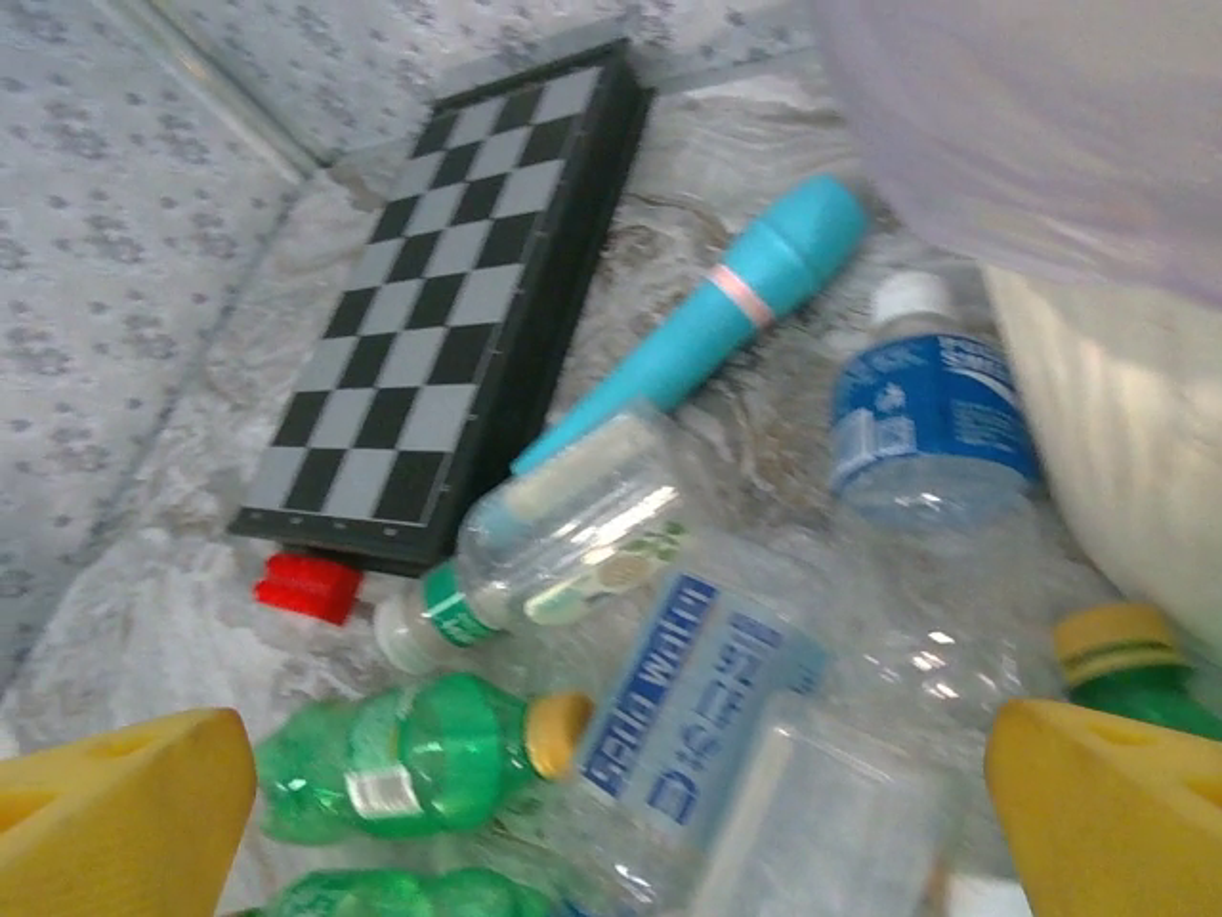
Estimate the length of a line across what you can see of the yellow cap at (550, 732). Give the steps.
Physical size ≈ 3.1 cm
Endpoints: (534, 769), (568, 694)
Apparent size = √((568 - 534)² + (769 - 694)²) = 82 px
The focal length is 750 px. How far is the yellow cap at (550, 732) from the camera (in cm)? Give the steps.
Depth = focal length · physical size / apparent size = 750 · 3.1 / 82 = 28.4 cm
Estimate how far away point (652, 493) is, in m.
0.286
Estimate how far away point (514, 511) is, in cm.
31.6
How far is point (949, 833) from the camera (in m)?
0.201
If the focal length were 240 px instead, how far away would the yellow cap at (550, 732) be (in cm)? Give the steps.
Depth = focal length · physical size / apparent size = 240 · 3.1 / 82 = 9.1 cm
